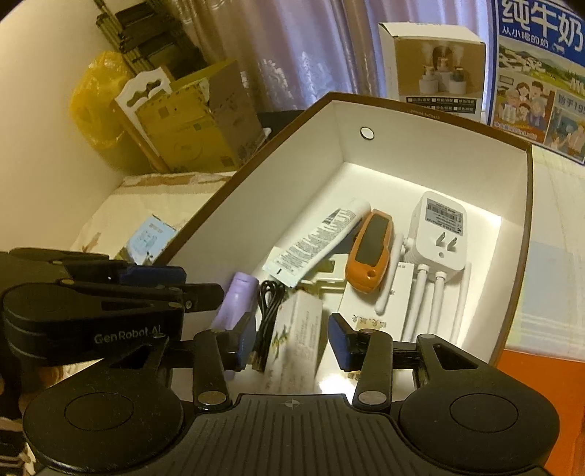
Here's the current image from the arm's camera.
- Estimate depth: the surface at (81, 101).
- 801 mm.
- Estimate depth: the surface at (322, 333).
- 241 mm.
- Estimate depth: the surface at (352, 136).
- 337 mm.
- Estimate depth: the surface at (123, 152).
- 1150 mm.
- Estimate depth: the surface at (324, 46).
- 1085 mm.
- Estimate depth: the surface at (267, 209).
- 298 mm.
